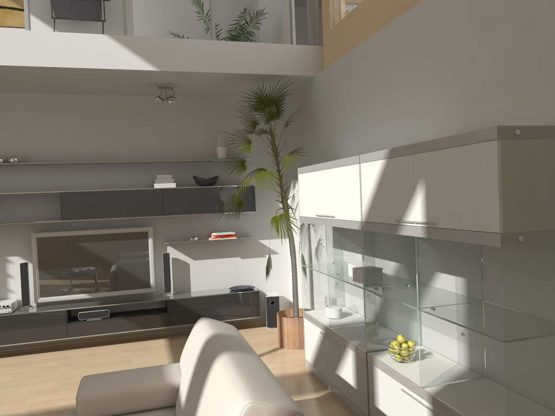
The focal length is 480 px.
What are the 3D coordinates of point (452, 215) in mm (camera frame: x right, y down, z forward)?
(788, 35, 2161)

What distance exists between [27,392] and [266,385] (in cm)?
305

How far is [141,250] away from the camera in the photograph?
5302 mm

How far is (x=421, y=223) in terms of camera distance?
238cm

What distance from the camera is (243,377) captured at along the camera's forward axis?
1795 millimetres

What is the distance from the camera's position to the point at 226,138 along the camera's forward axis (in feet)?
18.5

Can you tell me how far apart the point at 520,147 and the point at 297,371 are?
2906mm

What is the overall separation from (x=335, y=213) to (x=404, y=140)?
69 centimetres

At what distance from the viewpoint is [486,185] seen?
1.95 m

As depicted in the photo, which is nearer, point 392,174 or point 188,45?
point 392,174

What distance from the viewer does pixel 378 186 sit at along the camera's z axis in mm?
2809

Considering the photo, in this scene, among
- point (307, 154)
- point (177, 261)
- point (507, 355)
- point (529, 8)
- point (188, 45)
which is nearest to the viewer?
point (507, 355)

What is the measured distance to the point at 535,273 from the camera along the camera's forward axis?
75.5 inches

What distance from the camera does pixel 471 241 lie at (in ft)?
6.71

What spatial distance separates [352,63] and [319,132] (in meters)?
0.91

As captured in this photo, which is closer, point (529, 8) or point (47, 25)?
point (529, 8)

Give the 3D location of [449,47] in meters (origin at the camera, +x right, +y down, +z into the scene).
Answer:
(0.99, -0.92, 2.75)

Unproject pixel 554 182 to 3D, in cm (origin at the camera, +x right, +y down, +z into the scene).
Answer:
(112, -10, 194)

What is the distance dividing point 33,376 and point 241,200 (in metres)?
2.63

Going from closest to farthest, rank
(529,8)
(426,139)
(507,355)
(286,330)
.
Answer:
(507,355) → (529,8) → (426,139) → (286,330)

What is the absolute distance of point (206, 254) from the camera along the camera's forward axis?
5.59 m

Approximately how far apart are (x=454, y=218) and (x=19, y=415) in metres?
3.34
